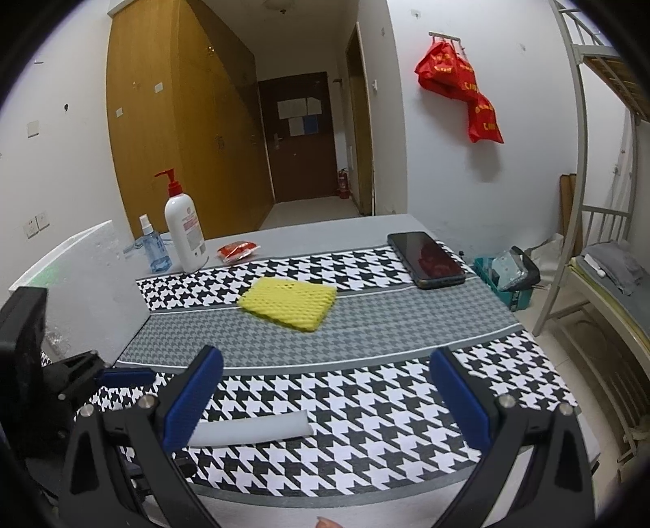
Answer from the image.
Measured from the camera, the spot at pixel (506, 246) is 1.40 metres away.
The estimated distance from the spot at pixel (506, 246) to the spot at pixel (344, 198) is 2.61 metres.
The spot at pixel (344, 198) lies at roughly 3.62 metres from the camera.
From the viewpoint of this photo, the spot at pixel (193, 232) is 0.41 metres away.
